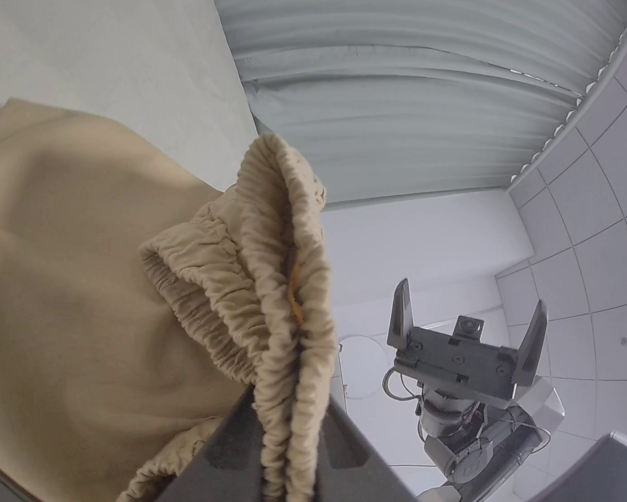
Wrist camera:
[INFO] measured depth of the point at (463, 139): 5 ft
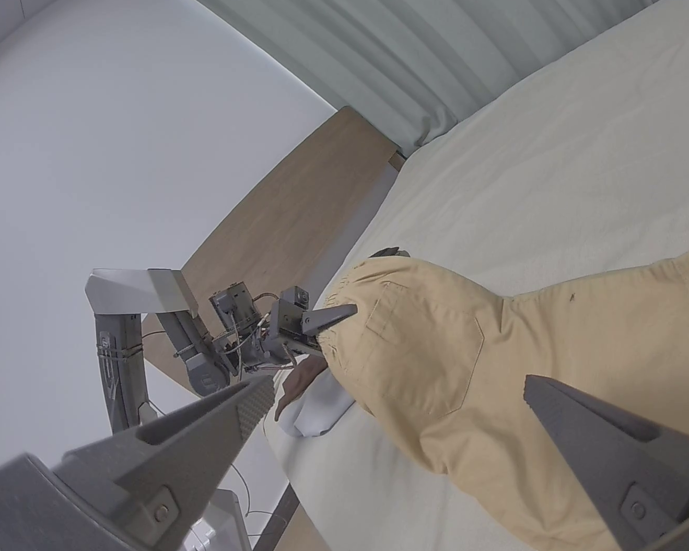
[INFO] measured depth of the point at (455, 351): 1 ft
